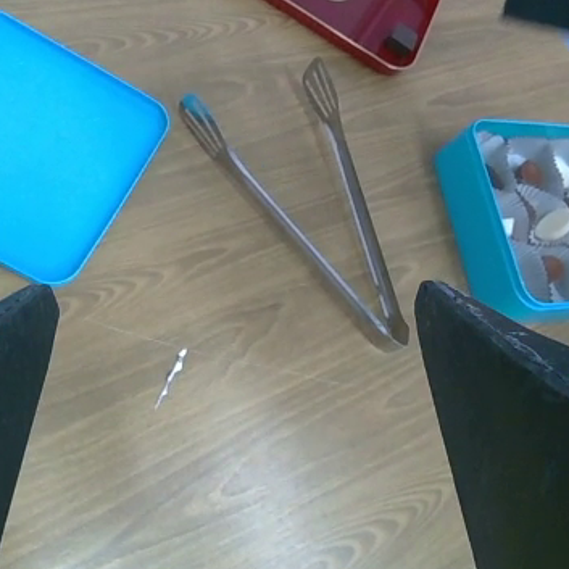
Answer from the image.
Operator: Depth to the small white scrap near x=179, y=360, please. A rough figure will do.
Robot: 46 centimetres.
Operator: What side-to-side motion aligns the claw with the small white scrap near x=179, y=360? A rough figure will do.
Robot: Left by 4 centimetres.
